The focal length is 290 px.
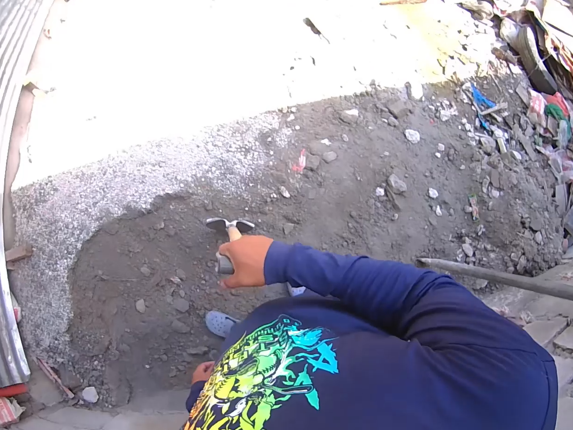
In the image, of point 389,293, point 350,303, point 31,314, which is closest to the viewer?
point 389,293

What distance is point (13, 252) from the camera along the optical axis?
98.7 cm

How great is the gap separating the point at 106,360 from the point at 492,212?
225.2 cm

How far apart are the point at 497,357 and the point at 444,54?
2358mm

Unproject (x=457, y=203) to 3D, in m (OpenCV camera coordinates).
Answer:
(1.032, -0.068, 1.501)

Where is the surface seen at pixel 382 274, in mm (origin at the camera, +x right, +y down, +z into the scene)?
(143, 88, 403)

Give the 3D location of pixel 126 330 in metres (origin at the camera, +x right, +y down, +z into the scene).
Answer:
(-0.820, 0.604, 1.227)

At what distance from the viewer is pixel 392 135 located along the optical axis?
5.222ft

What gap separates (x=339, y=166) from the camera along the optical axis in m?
1.529

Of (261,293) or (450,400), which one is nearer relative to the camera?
(450,400)

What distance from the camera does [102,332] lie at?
1099 mm

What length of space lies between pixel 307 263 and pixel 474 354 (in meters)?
0.286

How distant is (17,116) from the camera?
1201 millimetres

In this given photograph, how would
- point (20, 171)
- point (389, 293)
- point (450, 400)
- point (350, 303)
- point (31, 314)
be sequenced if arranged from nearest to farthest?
point (450, 400) → point (389, 293) → point (350, 303) → point (31, 314) → point (20, 171)

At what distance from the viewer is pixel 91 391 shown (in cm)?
95.6

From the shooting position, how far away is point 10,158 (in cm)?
109.6

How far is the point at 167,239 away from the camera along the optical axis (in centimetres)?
137.8

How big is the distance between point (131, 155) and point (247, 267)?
1227 mm

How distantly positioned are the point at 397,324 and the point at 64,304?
1.390m

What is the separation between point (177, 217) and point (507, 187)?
1884 mm

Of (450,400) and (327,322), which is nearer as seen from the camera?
(450,400)

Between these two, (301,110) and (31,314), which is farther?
(301,110)

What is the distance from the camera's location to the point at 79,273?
1115 millimetres
